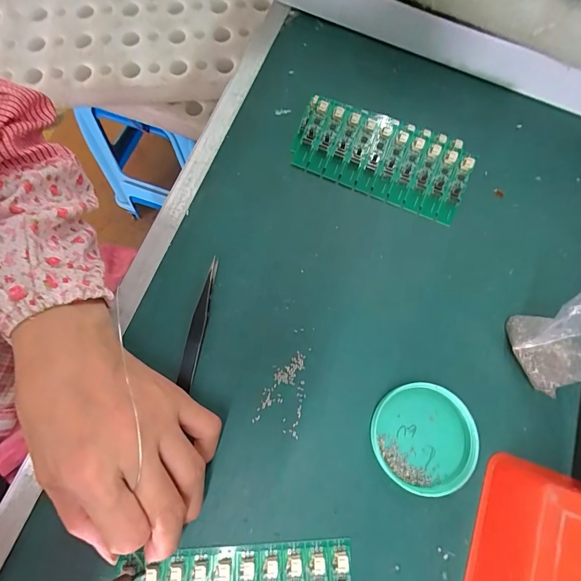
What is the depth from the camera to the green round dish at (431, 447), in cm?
23.2
